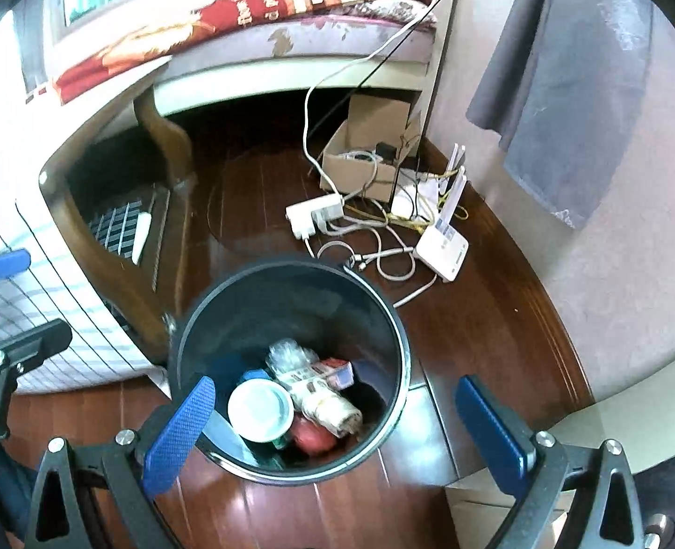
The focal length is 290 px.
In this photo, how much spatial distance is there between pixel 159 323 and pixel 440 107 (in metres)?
0.956

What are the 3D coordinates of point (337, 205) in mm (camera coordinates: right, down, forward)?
(1, -165, 671)

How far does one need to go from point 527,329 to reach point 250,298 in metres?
0.604

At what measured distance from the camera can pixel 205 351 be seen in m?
0.314

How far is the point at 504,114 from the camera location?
40.0 cm

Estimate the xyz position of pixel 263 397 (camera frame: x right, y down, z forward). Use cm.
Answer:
(-10.0, 16.6, 35.5)

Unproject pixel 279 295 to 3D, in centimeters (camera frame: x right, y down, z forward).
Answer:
(-7.6, 2.7, 37.3)

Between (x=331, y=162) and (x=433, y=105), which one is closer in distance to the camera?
(x=331, y=162)

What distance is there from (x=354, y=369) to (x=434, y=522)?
0.324 metres

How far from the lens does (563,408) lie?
0.440 meters

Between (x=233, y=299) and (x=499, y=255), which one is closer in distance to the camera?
(x=233, y=299)

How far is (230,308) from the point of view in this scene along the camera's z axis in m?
0.334

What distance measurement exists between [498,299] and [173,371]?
0.663 meters

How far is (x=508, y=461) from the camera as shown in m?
0.059

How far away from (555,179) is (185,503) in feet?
2.558

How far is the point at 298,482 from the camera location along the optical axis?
0.191 metres

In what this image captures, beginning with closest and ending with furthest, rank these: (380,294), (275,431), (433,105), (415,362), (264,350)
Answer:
(380,294)
(275,431)
(264,350)
(415,362)
(433,105)

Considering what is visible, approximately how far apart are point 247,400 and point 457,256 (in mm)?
547

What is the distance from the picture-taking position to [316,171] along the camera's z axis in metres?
0.823

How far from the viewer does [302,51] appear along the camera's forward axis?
22.60 inches

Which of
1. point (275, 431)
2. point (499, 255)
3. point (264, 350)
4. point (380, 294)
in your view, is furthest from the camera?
point (499, 255)

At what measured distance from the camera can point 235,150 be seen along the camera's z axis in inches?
37.21
